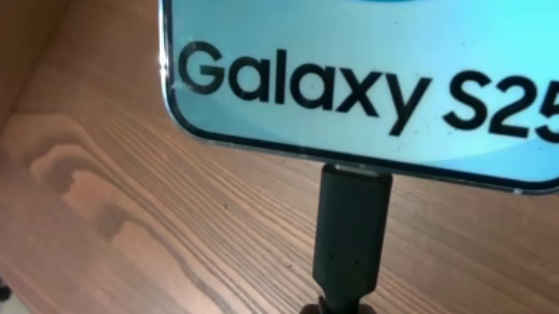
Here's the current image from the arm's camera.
The spot at pixel x=99, y=89 lies at roughly 0.692 m from the camera.
Relative to the camera, the spot at pixel x=264, y=120 sits at a depth of 0.078 m.
The distance between the lens and the spot at pixel x=50, y=50 is 0.788 m.
The actual distance between the spot at pixel x=40, y=79 and the spot at pixel x=524, y=271 is close to 0.749 m.
Seen from the camera, the spot at pixel x=40, y=79 lies further off than the spot at pixel x=524, y=271 by about 0.443 m.
Along the camera's viewing axis, the spot at pixel x=250, y=201 is 0.498 m out.
From where the picture was taken, the spot at pixel x=240, y=137 is about 0.080 m away.
